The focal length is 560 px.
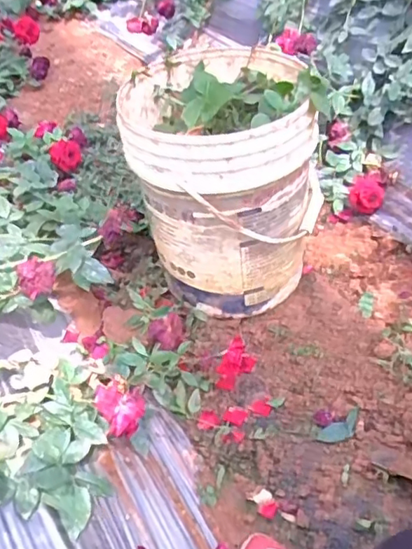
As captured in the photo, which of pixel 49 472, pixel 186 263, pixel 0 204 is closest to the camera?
pixel 49 472

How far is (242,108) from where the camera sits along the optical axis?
0.885 meters

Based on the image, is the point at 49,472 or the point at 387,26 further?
the point at 387,26

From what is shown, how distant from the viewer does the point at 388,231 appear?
1.092 m

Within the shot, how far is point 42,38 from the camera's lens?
6.158ft

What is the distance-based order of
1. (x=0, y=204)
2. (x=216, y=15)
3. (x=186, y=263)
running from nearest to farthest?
(x=186, y=263)
(x=0, y=204)
(x=216, y=15)

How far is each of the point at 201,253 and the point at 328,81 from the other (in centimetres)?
58.2

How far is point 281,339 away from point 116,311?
280 millimetres

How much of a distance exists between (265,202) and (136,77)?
292 mm

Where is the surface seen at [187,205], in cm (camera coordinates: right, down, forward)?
(-2.6, -9.9, 79.8)

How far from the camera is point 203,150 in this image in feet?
2.369

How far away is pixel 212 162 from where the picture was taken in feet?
2.397

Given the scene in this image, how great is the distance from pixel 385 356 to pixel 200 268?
32.1 cm

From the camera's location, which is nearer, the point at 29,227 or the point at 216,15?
the point at 29,227

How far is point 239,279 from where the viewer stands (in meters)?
0.906

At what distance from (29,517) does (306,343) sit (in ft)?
1.614

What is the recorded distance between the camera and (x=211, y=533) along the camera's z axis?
72.0cm

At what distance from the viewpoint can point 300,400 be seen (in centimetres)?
84.8

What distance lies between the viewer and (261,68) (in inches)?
35.26

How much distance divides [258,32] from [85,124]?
1.783 feet

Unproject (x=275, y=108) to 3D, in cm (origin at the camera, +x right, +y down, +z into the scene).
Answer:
(9.6, -22.9, 75.8)

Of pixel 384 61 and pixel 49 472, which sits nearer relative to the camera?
pixel 49 472

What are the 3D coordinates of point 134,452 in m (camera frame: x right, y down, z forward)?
(-0.098, 0.243, 0.784)
